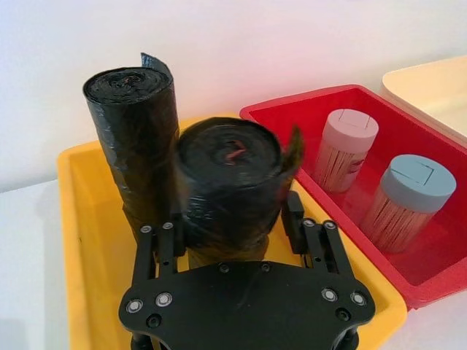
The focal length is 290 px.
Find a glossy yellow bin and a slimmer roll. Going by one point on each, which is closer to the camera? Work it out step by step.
Glossy yellow bin: pixel (98, 236), depth ~ 26.7 cm
Slimmer roll: pixel (130, 100), depth ~ 14.5 cm
Comparison: 14.5 < 26.7
Closer to the camera: slimmer roll
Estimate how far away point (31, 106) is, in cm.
26.3
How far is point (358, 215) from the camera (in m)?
0.300
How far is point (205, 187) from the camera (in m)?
0.114
